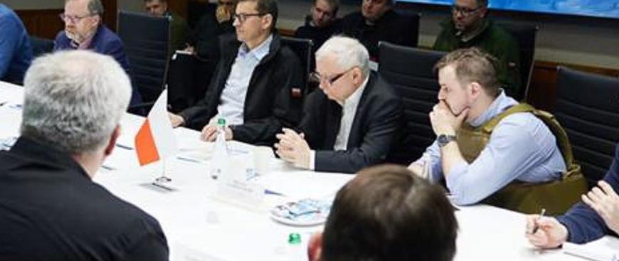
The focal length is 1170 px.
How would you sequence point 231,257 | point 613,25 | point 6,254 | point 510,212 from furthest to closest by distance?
1. point 613,25
2. point 510,212
3. point 231,257
4. point 6,254

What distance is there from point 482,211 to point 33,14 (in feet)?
23.2

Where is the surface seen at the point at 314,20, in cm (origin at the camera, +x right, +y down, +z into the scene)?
(3, -73, 780)

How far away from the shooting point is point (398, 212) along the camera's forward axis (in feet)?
4.76

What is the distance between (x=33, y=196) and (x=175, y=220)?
1405 mm

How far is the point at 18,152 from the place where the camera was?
2015 mm

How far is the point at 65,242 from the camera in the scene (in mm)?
1820

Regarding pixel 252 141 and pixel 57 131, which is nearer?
pixel 57 131

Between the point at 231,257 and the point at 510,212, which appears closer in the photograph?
the point at 231,257

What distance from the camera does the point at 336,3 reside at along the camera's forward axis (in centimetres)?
779

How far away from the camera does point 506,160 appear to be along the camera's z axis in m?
3.58

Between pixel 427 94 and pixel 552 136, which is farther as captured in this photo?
pixel 427 94

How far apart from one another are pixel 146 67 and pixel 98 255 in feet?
15.3

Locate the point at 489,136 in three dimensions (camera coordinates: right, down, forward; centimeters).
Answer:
(57, 2, 381)

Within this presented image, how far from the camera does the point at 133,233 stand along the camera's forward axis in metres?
1.86

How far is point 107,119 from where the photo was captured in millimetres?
2158

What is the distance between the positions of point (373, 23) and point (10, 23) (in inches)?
97.0

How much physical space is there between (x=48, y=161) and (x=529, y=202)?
2.07 m

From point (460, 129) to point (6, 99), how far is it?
2.51 metres

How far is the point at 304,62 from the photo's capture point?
541 cm

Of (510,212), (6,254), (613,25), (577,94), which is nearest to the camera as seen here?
(6,254)

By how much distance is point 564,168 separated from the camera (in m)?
3.80

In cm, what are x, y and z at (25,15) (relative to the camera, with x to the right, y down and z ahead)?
(-242, -99, 977)
